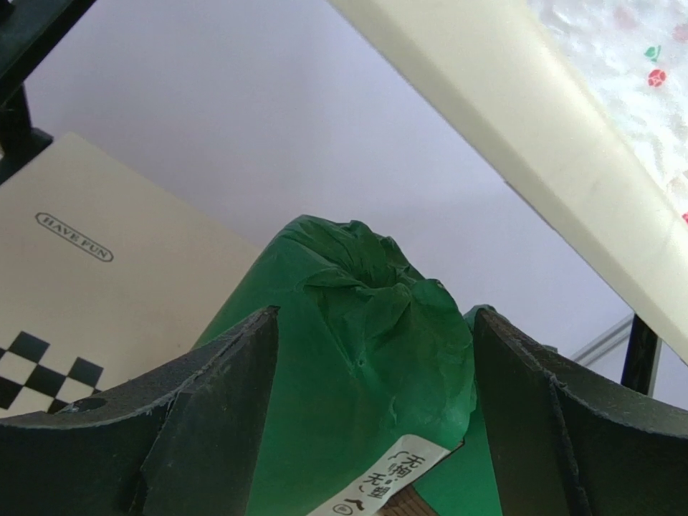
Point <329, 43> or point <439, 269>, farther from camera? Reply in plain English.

Point <439, 269> is further.

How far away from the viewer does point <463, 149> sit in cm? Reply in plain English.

Somewhere near 58.2 cm.

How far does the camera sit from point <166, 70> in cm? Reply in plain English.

Maybe 45.7 cm.

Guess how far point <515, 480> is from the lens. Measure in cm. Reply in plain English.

Somewhere near 10.0 cm.

